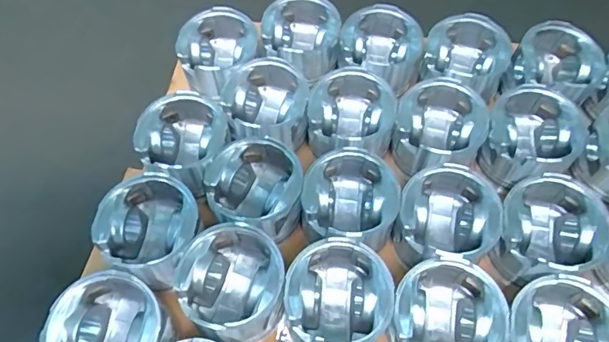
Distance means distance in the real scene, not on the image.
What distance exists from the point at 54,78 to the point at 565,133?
7.009 feet

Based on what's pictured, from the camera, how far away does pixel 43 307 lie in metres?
2.267

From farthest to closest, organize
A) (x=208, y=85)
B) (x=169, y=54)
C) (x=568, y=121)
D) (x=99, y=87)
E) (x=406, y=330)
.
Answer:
(x=99, y=87) > (x=169, y=54) > (x=208, y=85) > (x=568, y=121) > (x=406, y=330)

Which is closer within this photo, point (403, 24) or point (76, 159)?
point (403, 24)

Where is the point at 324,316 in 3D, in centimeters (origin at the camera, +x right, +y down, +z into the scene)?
(2.2, 15.9, 52.6)

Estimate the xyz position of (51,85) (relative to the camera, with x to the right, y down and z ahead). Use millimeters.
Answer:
(-1134, -381, 2157)

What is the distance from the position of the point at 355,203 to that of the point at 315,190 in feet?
0.237

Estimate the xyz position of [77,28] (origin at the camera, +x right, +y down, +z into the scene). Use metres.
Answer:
(-0.958, -0.602, 2.031)

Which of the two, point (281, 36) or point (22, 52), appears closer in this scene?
point (281, 36)

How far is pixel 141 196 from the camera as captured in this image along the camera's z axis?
0.566m

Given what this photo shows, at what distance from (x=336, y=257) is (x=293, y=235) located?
89 mm

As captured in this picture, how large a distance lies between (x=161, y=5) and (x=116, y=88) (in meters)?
0.463

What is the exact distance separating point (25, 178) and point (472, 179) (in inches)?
89.34

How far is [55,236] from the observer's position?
2266 millimetres

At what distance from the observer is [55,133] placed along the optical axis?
7.306 ft

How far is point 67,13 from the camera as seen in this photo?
1990 millimetres

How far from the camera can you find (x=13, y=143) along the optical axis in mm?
2251

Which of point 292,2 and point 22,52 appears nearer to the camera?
point 292,2

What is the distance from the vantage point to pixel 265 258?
54.8cm

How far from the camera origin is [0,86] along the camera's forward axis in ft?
7.192

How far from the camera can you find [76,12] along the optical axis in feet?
6.498

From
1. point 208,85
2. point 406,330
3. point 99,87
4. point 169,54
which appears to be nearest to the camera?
point 406,330

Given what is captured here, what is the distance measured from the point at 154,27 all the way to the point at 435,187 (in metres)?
1.577
